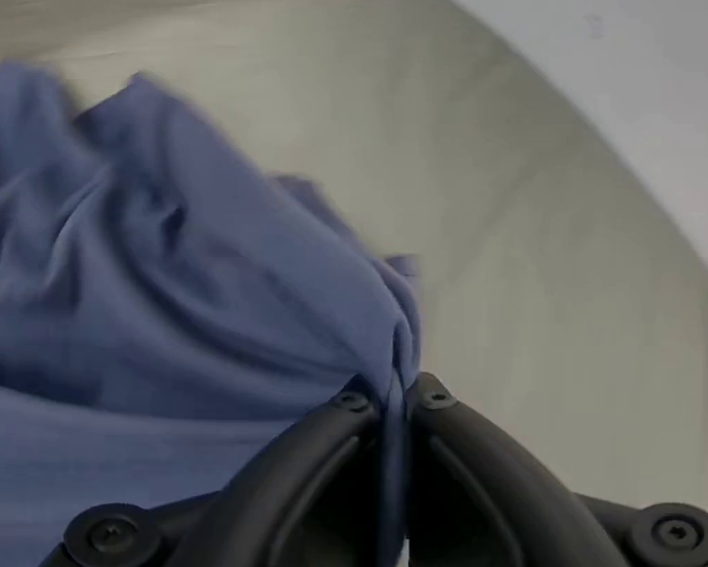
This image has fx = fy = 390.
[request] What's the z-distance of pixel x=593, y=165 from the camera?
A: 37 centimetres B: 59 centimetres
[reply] B: 59 centimetres
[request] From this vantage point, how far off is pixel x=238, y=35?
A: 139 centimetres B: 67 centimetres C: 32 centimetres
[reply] C: 32 centimetres
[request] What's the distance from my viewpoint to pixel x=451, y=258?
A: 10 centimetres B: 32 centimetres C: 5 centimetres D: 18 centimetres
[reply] B: 32 centimetres
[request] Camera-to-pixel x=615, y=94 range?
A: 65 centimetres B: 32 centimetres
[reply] A: 65 centimetres
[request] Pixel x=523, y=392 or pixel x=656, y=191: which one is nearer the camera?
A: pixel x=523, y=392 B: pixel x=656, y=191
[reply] A: pixel x=523, y=392
